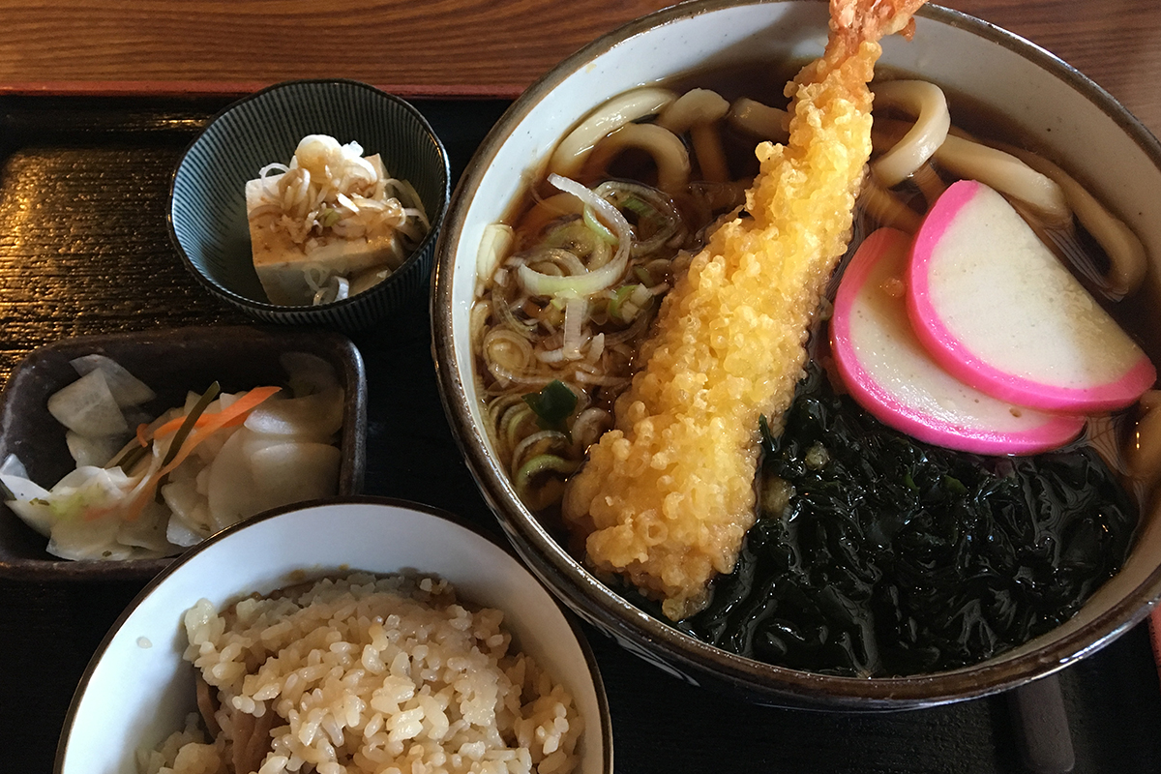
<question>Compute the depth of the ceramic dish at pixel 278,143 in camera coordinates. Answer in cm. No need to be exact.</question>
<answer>It's 30 centimetres away.</answer>
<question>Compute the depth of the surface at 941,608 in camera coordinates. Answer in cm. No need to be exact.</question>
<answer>It's 21 centimetres away.</answer>
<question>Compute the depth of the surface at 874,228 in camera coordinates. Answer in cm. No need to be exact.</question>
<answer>It's 25 centimetres away.</answer>
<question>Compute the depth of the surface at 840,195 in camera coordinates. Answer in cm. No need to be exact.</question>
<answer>It's 24 centimetres away.</answer>
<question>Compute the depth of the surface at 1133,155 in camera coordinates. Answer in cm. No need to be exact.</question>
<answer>It's 23 centimetres away.</answer>
